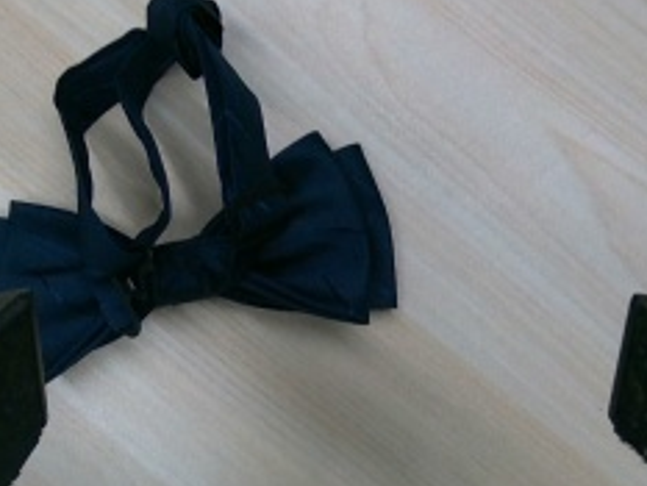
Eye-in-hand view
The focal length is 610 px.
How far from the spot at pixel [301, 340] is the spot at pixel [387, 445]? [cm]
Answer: About 3.8cm.
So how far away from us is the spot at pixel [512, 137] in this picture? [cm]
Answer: About 18.3cm.
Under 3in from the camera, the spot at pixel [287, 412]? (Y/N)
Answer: N.
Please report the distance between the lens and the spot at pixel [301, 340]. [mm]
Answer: About 171mm.
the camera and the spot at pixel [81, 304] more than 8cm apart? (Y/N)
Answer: Y.
